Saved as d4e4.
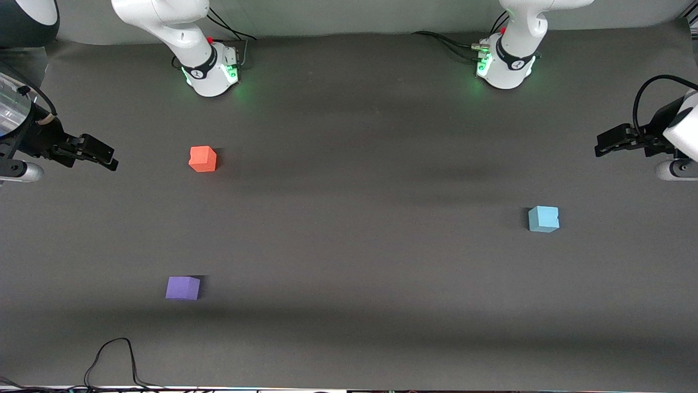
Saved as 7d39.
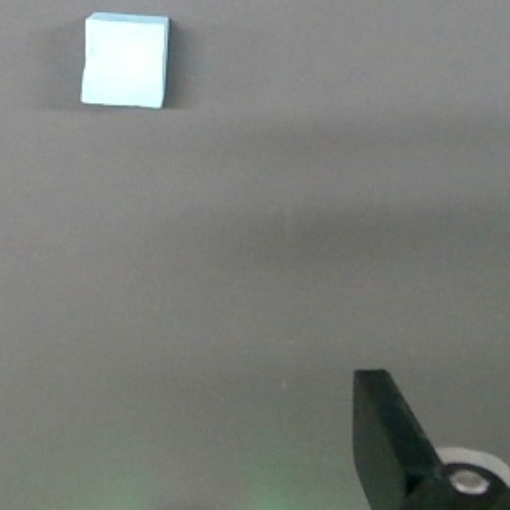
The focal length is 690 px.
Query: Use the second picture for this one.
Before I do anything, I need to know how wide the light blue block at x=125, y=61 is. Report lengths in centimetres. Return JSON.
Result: {"answer_cm": 6.0}
